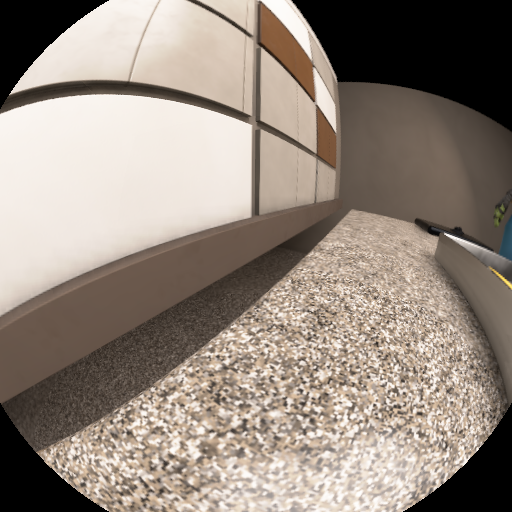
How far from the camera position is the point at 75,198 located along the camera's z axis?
0.106 m

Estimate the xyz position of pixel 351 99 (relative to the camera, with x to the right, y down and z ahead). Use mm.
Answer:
(1089, -1784, 1253)

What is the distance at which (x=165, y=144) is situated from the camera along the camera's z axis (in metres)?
0.175

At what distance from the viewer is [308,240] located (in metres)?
2.223

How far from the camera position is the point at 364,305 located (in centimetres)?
13.3

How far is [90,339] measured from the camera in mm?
119

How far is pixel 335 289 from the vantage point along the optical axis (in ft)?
0.520

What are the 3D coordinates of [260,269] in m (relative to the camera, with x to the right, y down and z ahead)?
(0.048, 0.143, 1.883)

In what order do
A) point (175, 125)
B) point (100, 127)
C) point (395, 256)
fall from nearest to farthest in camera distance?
point (100, 127) → point (175, 125) → point (395, 256)

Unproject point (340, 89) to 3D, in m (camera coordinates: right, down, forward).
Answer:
(0.990, -1.951, 1.256)

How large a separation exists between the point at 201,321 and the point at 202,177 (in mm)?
1109

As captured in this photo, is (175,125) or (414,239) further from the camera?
(414,239)

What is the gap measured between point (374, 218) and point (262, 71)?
644 mm

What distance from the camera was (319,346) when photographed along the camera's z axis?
3.88 inches

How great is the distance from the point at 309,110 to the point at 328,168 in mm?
405

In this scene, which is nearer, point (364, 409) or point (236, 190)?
point (364, 409)

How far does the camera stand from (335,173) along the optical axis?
1035 millimetres

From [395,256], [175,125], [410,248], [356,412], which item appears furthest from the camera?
[410,248]

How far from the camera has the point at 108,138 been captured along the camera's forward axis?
113 mm

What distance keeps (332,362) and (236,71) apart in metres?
0.440

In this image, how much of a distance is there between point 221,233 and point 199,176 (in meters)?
0.094

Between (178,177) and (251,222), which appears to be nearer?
(178,177)

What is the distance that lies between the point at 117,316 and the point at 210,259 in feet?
0.512
